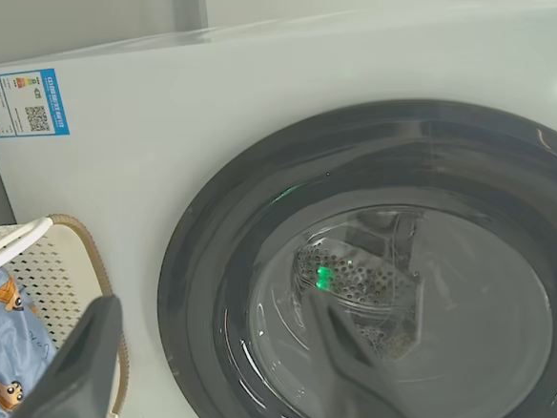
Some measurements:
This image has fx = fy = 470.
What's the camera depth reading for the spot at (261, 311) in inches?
roughly 21.2 in
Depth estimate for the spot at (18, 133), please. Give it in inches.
roughly 18.5 in
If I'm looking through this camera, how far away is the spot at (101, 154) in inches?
roughly 18.3 in
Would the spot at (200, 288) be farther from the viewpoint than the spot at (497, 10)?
yep
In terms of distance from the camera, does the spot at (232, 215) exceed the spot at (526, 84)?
yep
